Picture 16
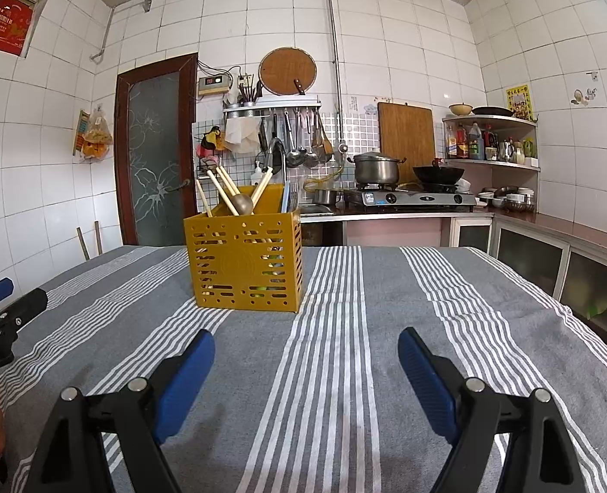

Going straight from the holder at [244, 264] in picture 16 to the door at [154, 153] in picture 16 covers 165 cm.
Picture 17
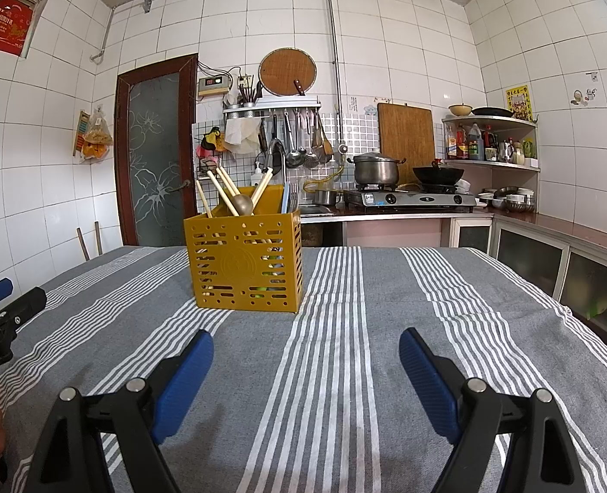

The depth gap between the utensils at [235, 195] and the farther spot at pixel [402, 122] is 125 cm.
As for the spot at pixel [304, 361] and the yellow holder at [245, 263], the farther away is the yellow holder at [245, 263].
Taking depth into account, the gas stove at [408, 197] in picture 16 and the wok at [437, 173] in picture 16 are 29 cm apart.
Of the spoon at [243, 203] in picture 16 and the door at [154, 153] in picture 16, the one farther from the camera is the door.
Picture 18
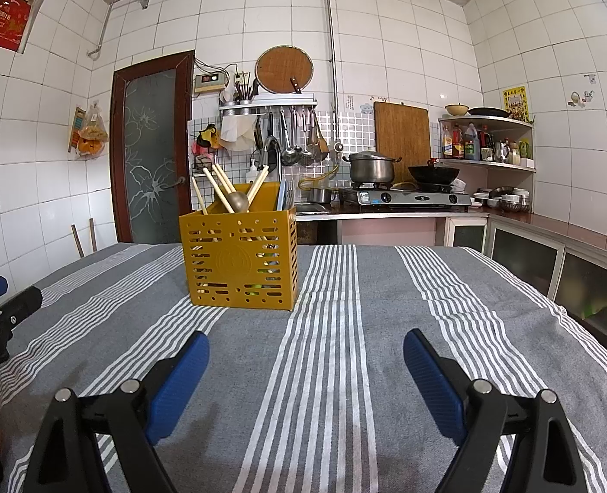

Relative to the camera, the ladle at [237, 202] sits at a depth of 35 cm.
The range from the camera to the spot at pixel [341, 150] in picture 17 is 156 cm.
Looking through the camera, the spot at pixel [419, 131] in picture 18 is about 164 cm away.
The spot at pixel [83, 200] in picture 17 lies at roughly 140 cm from the camera.
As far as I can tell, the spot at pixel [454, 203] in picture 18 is 126 cm from the camera.
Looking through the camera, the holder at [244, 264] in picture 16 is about 34 cm away.
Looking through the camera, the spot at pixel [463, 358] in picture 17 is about 21 cm away.
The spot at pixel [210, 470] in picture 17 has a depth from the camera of 12 cm.
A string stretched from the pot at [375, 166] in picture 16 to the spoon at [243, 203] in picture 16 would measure 110 cm.
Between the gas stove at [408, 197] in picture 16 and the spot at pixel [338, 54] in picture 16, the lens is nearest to the gas stove at [408, 197] in picture 16.
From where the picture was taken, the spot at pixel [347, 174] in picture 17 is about 164 cm away.
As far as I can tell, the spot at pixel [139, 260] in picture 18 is 55 cm from the camera.
